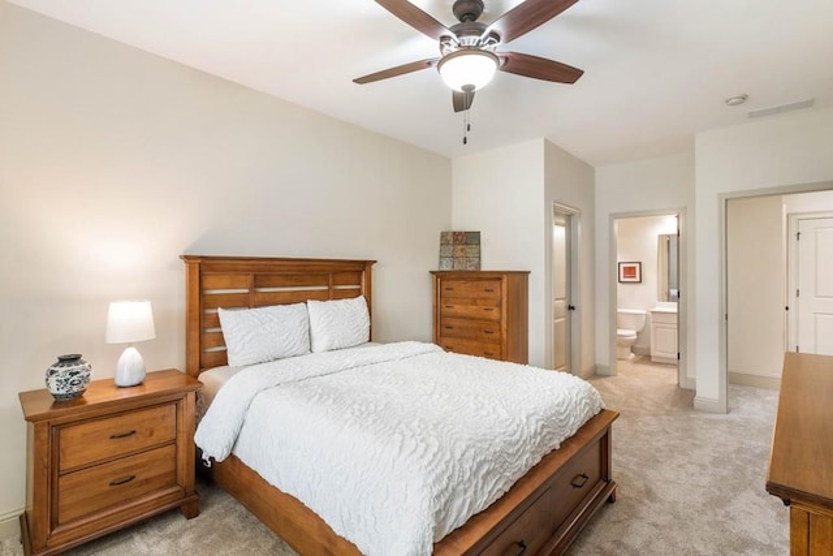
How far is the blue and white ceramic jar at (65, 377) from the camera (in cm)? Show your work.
Edge pixels: (44, 377), (91, 377)
Actual size ≈ 22.3 cm
Apparent size = 91 − 44 = 47 px
Focal length ≈ 410 px
Depth = focal length × actual size / apparent size = 410 × 22.3 / 47 = 194.5 cm
